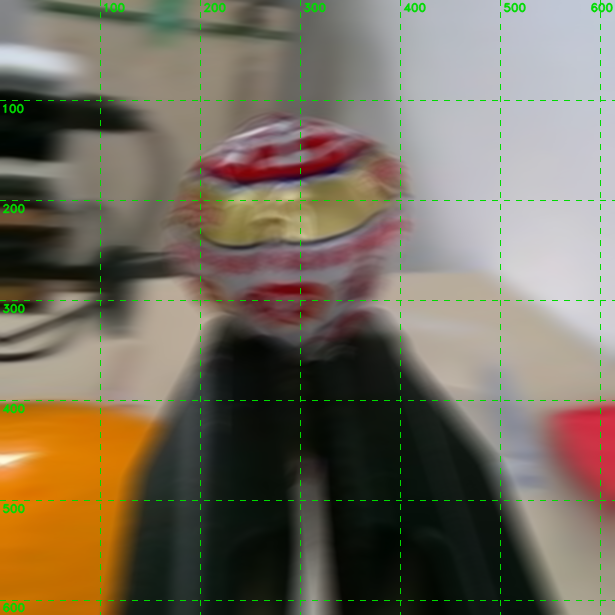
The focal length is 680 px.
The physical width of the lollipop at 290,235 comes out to 24 millimeters.
